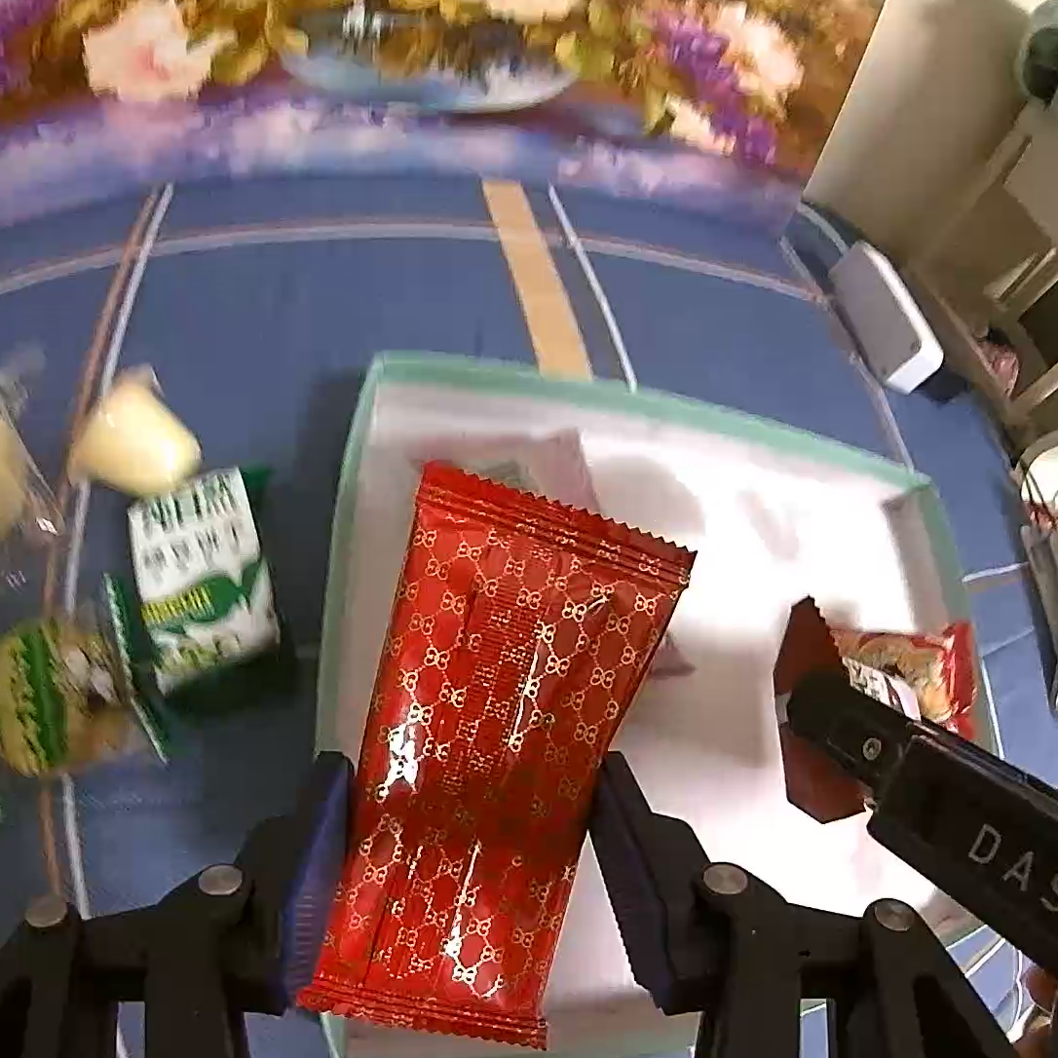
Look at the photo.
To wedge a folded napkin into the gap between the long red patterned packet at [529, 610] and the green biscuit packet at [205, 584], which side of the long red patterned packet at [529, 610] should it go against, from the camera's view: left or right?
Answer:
left
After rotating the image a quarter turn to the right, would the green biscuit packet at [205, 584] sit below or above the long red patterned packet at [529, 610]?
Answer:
above
